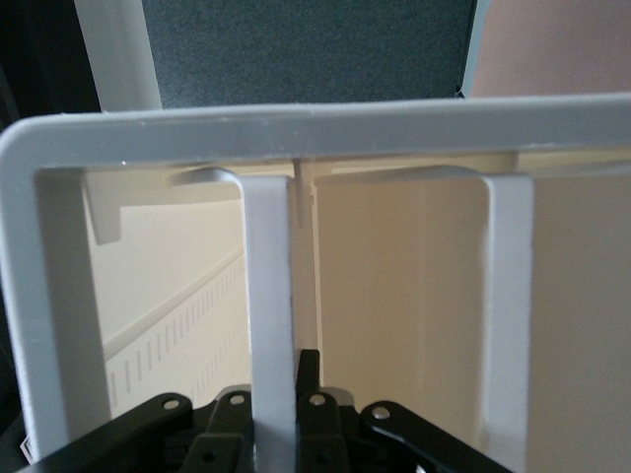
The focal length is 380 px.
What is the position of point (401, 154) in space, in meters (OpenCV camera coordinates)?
(0.021, -0.022, 0.096)

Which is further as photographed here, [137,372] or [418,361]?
[418,361]

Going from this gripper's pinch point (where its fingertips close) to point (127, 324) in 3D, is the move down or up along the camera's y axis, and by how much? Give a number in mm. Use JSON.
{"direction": "up", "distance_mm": 31}

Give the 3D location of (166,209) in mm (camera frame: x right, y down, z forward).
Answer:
(-71, -15, 177)

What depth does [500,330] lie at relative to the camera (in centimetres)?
11.1

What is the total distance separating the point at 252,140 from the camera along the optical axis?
93 millimetres

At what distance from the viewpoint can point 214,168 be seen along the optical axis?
0.101 m

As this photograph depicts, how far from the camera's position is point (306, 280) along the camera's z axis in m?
0.135

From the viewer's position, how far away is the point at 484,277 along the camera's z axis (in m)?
0.111

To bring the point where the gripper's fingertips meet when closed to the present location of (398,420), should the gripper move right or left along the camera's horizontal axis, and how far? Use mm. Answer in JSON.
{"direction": "right", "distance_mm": 33}

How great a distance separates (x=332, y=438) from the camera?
9.5 cm

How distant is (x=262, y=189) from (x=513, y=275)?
7.4cm

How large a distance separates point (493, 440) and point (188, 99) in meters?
2.605

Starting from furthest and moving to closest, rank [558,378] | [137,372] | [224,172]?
[558,378]
[137,372]
[224,172]

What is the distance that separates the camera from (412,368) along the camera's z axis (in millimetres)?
192

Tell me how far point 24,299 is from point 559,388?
0.682 feet

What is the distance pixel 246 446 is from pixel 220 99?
8.374 ft

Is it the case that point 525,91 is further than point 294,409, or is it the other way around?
point 525,91

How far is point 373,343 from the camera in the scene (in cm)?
21.9

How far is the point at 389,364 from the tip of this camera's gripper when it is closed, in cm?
6.9

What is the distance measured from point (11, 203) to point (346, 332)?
0.558ft

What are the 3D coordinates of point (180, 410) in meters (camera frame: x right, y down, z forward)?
(-0.039, 0.049, 0.109)

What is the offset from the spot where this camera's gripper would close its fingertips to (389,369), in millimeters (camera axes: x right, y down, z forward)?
(50, 9, 48)

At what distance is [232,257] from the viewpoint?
0.288 meters

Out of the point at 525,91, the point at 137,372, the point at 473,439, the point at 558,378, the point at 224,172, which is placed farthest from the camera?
the point at 525,91

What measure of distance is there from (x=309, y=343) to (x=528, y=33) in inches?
15.76

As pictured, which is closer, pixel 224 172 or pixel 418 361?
pixel 224 172
